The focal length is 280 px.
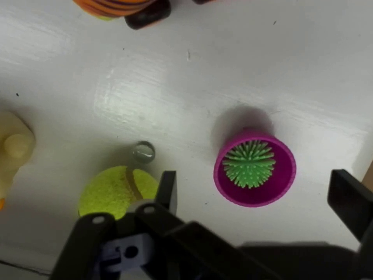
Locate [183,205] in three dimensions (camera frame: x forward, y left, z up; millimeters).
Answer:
(260, 2, -60)

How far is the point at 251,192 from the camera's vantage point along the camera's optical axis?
224mm

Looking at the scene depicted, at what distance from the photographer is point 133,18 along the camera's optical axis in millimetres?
164

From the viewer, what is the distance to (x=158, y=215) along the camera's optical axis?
111mm

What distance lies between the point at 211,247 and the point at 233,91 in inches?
5.68

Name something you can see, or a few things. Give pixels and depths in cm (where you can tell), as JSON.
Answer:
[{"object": "small clear marble", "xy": [144, 151]}, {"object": "tiny ball", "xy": [249, 165], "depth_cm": 21.3}, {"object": "purple bowl", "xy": [281, 183], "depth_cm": 21.4}, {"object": "tennis ball", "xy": [116, 192], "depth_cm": 19.9}]

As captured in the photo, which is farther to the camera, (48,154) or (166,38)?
(48,154)

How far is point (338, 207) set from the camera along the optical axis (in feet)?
0.478

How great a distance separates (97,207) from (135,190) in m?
0.027

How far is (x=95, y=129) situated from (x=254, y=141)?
12.4cm

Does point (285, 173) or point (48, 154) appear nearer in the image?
point (285, 173)

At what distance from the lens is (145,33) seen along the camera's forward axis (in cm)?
19.5

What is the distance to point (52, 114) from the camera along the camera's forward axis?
0.744 feet

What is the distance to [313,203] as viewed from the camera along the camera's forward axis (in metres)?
0.250

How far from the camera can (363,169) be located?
232 mm

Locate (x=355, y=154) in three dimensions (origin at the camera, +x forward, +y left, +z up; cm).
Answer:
(22.6, -13.8, -1.2)

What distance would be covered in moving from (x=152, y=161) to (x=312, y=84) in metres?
0.139
